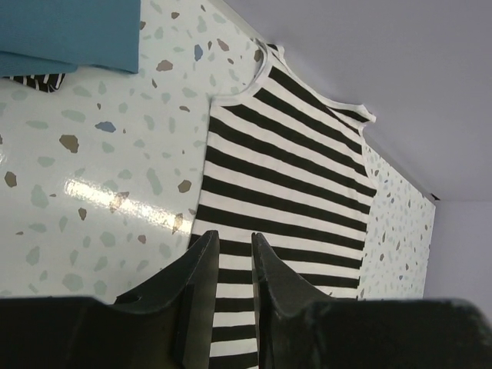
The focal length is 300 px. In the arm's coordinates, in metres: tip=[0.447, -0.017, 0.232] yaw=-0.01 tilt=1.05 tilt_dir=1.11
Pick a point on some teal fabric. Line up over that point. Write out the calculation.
Teal fabric: pixel (48, 36)
Going straight down, the gripper lands at: (116, 218)
Error right in the picture ~ -0.071 m
Error up in the picture ~ 0.154 m
Picture right, in the arm's axes = (cos(yaw), sin(yaw)) = (cos(-0.01), sin(-0.01)) = (1.000, -0.010)
Picture up, in the arm's axes = (-sin(yaw), cos(yaw)) = (0.010, 1.000)
Move = error right * picture right + error up * picture up = -0.071 * (1.000, -0.010) + 0.154 * (0.010, 1.000) = (-0.069, 0.155) m
Target = tip + move = (0.447, -0.017) + (-0.069, 0.155) = (0.378, 0.138) m
Length of the move = sqrt((-0.069)**2 + 0.155**2) = 0.170 m
Lined up to begin with (within 0.02 m)? 0.170 >= 0.02, so no
